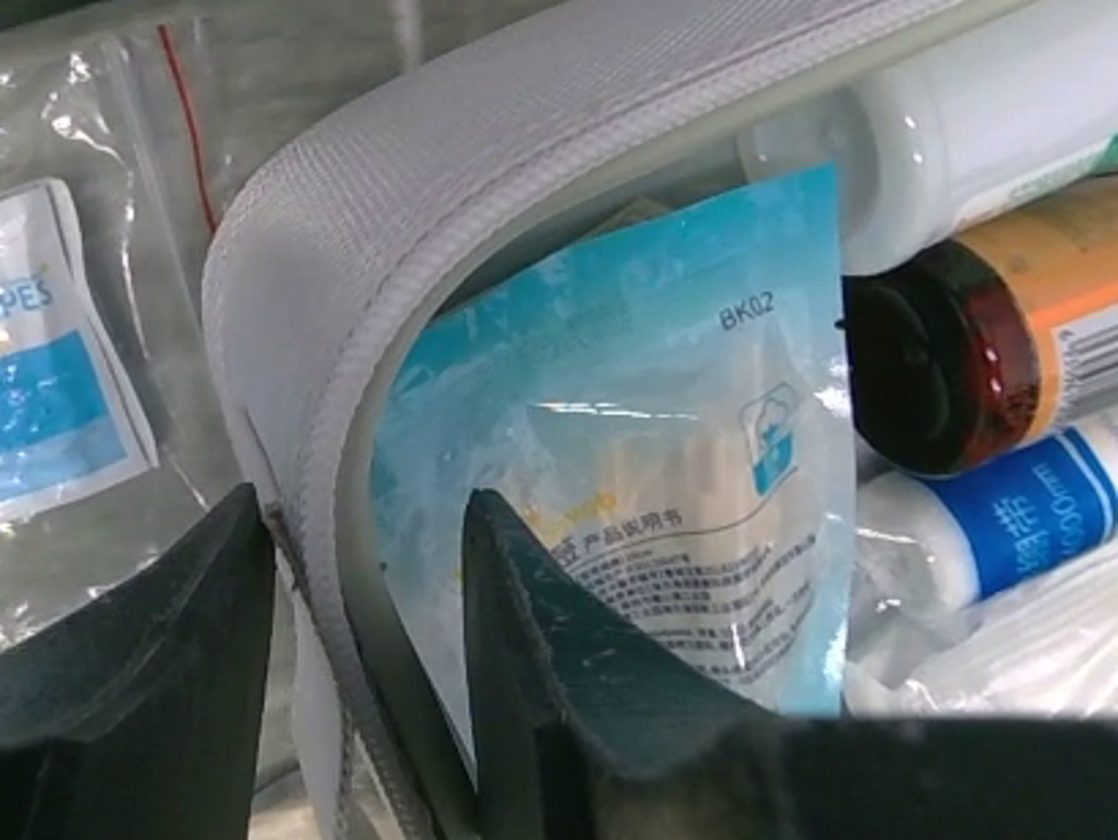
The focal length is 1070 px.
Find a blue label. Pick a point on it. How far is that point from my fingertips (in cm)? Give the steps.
Where the fingertips would meet: pixel (373, 507), depth ≈ 14.9 cm
Blue label: pixel (1034, 508), depth ≈ 21.0 cm
Ahead = object depth - fingertip depth = 21.0 - 14.9 = 6.1 cm
Right of the fingertips ≈ 12.8 cm
Down from the fingertips ≈ 0.8 cm
Distance = √(ahead² + right² + down²) = √(6.1² + 12.8² + 0.8²) = 14.2 cm
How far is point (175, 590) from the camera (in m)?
0.102
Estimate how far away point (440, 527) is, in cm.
16.8
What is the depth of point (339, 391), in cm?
10.7
